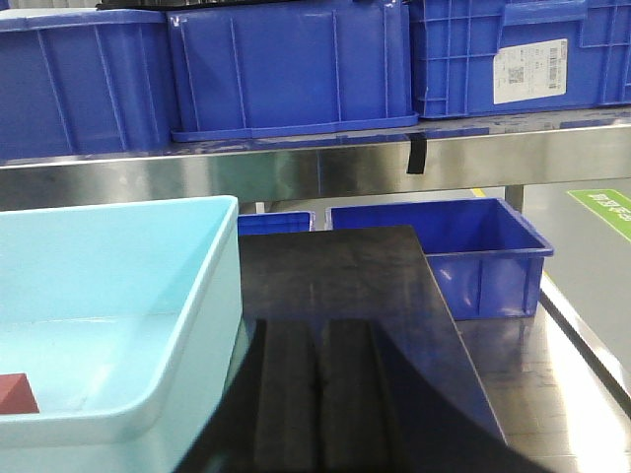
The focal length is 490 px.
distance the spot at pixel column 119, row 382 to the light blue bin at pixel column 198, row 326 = 13cm
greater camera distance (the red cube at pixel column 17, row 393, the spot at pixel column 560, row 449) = the spot at pixel column 560, row 449
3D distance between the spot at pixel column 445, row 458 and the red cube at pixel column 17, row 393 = 28cm
